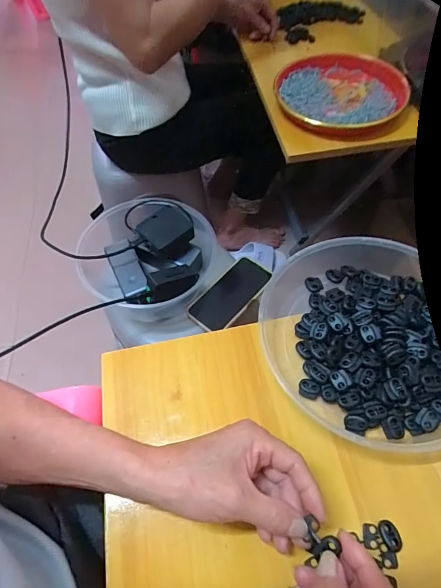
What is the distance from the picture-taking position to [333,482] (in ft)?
1.078

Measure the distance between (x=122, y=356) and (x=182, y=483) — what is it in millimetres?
172

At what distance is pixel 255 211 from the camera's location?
3.450ft

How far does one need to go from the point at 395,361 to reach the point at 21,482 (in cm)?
35.2

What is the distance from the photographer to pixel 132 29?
0.623 metres

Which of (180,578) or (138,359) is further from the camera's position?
(138,359)

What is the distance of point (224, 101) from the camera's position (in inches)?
30.19

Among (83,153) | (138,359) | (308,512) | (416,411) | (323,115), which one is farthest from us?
(83,153)

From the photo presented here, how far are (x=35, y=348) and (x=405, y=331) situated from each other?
0.947 meters

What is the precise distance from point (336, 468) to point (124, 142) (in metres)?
0.738

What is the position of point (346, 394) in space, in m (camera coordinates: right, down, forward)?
(0.121, 0.097, 0.354)

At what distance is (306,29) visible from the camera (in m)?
0.827

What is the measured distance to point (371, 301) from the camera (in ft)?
1.332

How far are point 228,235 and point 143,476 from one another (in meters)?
0.898

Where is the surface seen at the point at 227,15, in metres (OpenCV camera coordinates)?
(0.017, -0.668, 0.884)

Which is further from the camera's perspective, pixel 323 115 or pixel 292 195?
pixel 292 195

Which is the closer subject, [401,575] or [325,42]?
[401,575]

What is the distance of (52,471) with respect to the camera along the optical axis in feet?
0.977

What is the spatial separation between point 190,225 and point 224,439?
0.439 m

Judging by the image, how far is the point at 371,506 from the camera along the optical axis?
0.318 meters

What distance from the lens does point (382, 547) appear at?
0.302 metres

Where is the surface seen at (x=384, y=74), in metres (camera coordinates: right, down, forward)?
(0.299, -0.400, 0.671)

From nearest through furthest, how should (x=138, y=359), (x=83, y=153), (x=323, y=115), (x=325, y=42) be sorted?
1. (x=138, y=359)
2. (x=323, y=115)
3. (x=325, y=42)
4. (x=83, y=153)
